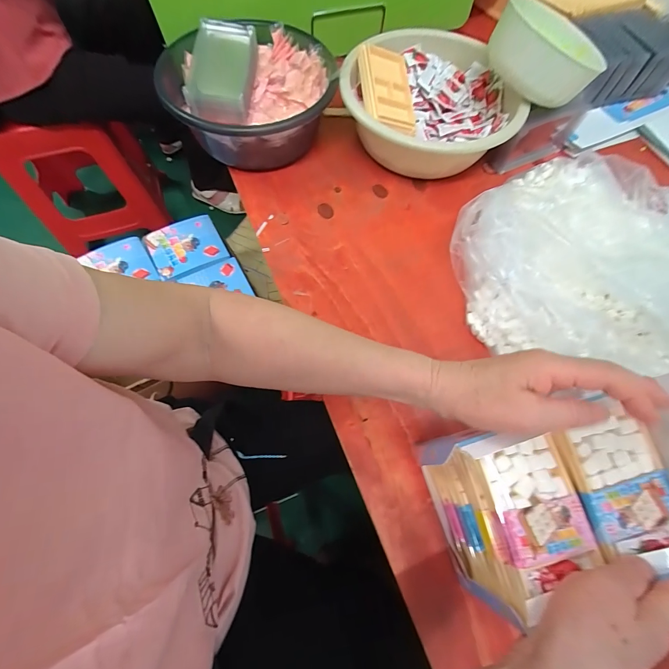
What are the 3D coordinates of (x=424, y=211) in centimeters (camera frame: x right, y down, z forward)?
(14.3, -19.5, 53.0)

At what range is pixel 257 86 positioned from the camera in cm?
53.3

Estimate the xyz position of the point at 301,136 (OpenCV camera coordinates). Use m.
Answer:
(-0.051, -0.302, 0.511)

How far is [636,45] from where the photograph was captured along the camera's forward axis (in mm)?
554

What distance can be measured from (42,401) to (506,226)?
45.9 cm

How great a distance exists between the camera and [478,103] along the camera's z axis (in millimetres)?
566

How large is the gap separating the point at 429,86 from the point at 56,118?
0.924 m

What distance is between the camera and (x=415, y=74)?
0.565 metres

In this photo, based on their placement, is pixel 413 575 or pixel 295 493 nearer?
pixel 413 575

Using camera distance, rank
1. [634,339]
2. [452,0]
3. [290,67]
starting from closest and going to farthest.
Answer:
1. [634,339]
2. [290,67]
3. [452,0]

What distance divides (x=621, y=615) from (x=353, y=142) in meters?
0.669

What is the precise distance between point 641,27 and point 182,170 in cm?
144.9

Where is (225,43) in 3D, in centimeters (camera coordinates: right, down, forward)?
(-17.2, -45.8, 52.9)

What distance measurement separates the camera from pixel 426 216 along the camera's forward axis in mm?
523

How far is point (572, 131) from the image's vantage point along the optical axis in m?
0.580

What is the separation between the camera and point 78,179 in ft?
4.257

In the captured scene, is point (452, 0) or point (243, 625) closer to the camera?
point (243, 625)

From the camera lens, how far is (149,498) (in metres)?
0.238

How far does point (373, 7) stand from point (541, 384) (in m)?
0.748

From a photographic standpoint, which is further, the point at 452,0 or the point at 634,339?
the point at 452,0

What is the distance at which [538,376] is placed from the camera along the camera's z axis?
0.765ft

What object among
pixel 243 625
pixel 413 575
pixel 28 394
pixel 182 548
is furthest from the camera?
pixel 243 625

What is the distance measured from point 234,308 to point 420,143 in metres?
0.376
